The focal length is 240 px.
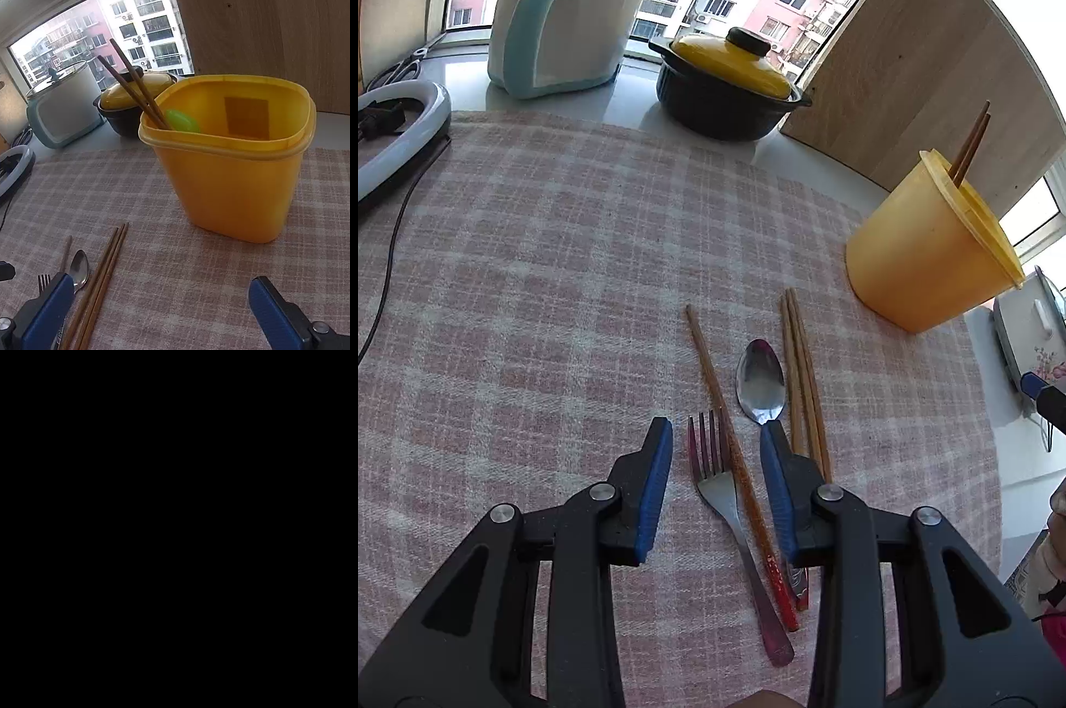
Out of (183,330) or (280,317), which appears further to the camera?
(183,330)

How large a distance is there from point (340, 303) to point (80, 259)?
305 mm

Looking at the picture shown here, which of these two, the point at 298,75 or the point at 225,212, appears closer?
the point at 225,212

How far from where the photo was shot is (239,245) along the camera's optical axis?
247mm

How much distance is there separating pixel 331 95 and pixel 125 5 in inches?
19.55

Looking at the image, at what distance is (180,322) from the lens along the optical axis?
20.0 cm

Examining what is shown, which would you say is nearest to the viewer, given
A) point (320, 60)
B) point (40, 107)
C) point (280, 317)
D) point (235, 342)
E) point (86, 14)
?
point (280, 317)

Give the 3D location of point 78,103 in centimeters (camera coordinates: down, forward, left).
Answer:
(-16.6, 49.0, 21.0)

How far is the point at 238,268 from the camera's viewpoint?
22.8 centimetres

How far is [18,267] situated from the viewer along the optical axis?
29.5cm

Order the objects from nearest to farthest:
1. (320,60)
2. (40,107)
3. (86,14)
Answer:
(320,60) → (40,107) → (86,14)

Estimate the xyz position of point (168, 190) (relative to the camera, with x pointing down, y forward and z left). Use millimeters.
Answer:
(22, 334, 9)

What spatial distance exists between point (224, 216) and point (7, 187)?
18.13 inches

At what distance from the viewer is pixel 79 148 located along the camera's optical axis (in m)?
0.50

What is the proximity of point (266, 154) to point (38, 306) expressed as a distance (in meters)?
0.14

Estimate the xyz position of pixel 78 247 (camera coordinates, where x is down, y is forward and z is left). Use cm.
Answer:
(9.7, 29.7, 13.1)

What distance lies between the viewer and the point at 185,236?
0.27 m

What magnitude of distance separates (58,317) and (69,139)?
50.6 centimetres

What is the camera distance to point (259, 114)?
24.1cm

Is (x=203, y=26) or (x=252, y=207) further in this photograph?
(x=203, y=26)

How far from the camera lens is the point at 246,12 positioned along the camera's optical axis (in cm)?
33.2

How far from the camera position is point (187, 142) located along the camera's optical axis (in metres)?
0.17

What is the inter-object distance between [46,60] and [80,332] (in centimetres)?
75.1
